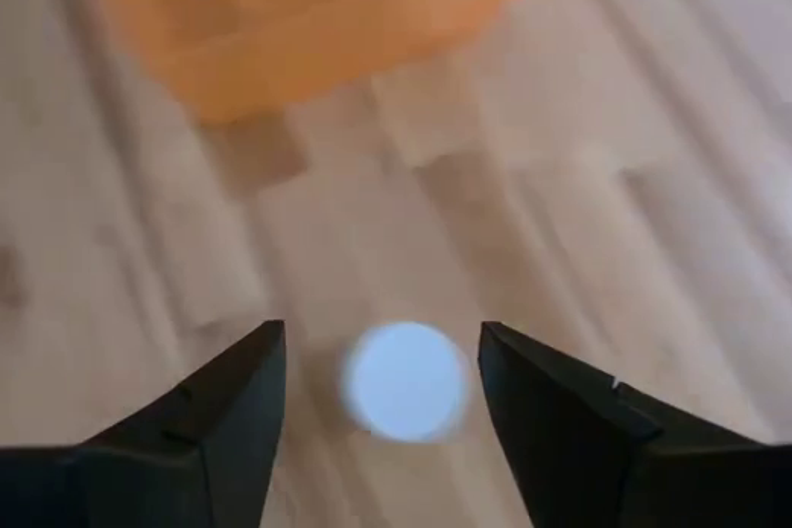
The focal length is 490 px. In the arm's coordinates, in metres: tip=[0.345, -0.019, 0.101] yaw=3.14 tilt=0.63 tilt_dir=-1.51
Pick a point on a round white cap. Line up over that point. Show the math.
Round white cap: at (406, 379)
Where the gripper would land: (381, 355)
Error right in the picture ≈ 0.007 m
Error up in the picture ≈ -0.007 m
Picture right, in the arm's axes = (cos(yaw), sin(yaw)) = (cos(3.14), sin(3.14)) = (-1.000, 0.002)
Picture up, in the arm's axes = (-sin(yaw), cos(yaw)) = (-0.002, -1.000)
Move = error right × picture right + error up × picture up = 0.007 × (-1.000, 0.002) + (-0.007) × (-0.002, -1.000) = (-0.007, 0.007) m
Goal = tip + move = (0.345, -0.019) + (-0.007, 0.007) = (0.338, -0.012) m
Distance to move = √((-0.007)² + 0.007²) = 0.010 m
Lined up before the move (within 0.02 m)? 0.010 < 0.02, so yes
